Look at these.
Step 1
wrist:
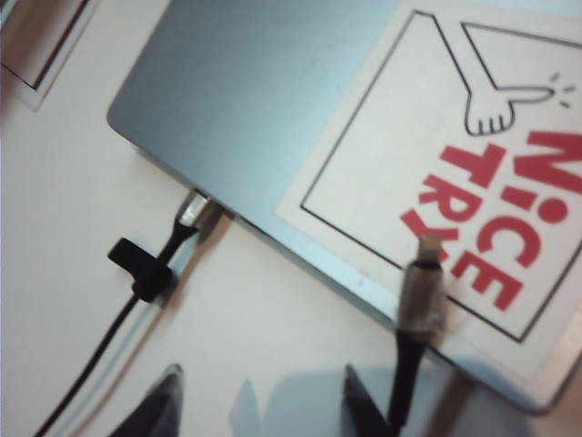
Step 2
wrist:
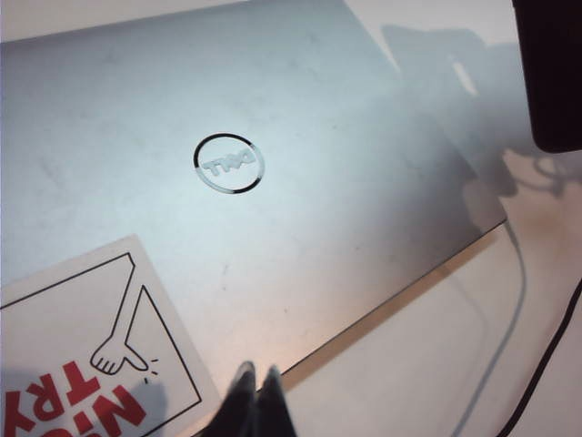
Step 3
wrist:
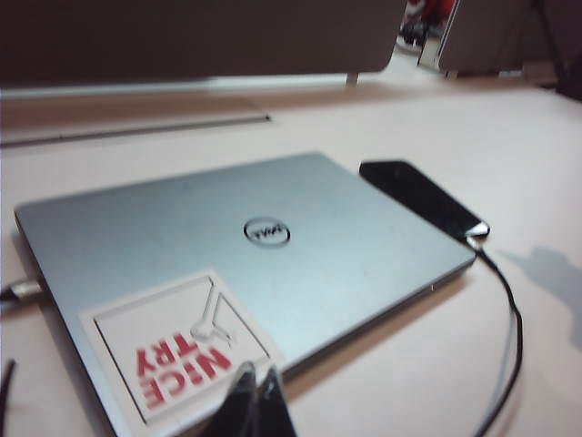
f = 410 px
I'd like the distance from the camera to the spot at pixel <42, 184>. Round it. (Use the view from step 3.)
About 39 centimetres
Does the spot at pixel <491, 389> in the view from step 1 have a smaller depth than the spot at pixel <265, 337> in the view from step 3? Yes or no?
Yes
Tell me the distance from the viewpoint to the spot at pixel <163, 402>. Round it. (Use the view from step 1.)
About 8 centimetres
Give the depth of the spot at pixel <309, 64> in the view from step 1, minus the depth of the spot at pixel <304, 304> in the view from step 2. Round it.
-6 centimetres
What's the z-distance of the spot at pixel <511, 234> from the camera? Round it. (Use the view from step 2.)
About 31 centimetres
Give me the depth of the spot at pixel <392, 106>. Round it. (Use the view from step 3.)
About 81 centimetres
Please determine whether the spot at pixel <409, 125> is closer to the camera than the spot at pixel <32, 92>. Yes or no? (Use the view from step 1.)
Yes
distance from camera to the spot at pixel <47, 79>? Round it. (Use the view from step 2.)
About 22 centimetres
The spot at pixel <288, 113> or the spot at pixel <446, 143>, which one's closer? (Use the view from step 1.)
The spot at pixel <446, 143>
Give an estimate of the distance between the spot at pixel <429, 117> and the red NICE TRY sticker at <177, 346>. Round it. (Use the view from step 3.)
About 69 centimetres
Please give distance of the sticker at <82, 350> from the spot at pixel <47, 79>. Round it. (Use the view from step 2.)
About 15 centimetres
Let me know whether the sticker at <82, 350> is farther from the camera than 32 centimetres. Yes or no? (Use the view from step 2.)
No
